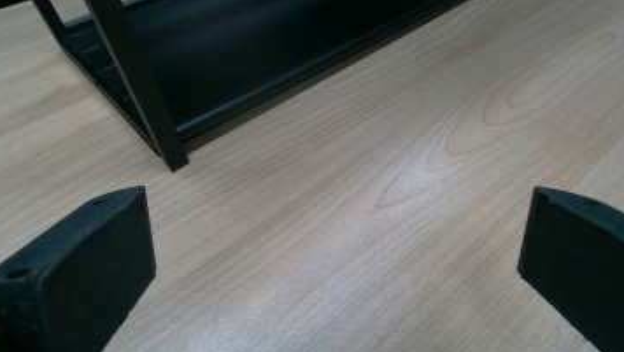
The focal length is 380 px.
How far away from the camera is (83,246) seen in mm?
65

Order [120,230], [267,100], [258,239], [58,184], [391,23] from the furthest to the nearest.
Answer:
[391,23]
[267,100]
[58,184]
[258,239]
[120,230]

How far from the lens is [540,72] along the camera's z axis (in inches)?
11.47

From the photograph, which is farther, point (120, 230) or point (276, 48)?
point (276, 48)

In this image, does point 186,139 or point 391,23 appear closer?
point 186,139

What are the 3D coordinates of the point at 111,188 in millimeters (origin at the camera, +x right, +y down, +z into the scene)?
(-124, 8, 227)

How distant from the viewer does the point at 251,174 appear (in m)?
0.230

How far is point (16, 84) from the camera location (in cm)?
32.8

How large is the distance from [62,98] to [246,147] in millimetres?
180

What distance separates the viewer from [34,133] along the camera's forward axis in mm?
273

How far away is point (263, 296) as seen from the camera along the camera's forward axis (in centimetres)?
17.3

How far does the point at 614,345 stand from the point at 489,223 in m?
0.127

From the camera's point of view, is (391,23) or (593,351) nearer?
(593,351)

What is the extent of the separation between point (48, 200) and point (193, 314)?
12.9cm

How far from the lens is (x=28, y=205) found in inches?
8.66

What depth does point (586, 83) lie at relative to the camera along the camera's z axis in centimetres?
27.8

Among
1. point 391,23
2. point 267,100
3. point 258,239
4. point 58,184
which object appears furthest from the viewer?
point 391,23

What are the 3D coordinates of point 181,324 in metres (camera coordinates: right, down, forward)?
(-0.058, 0.066, 0.165)

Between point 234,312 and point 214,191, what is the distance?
3.07 inches

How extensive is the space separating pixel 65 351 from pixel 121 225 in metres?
0.026

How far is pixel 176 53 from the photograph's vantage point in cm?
32.1

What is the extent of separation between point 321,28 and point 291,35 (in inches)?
1.13

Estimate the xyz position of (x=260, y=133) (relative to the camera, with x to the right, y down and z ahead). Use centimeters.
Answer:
(-3.6, -2.9, 25.7)
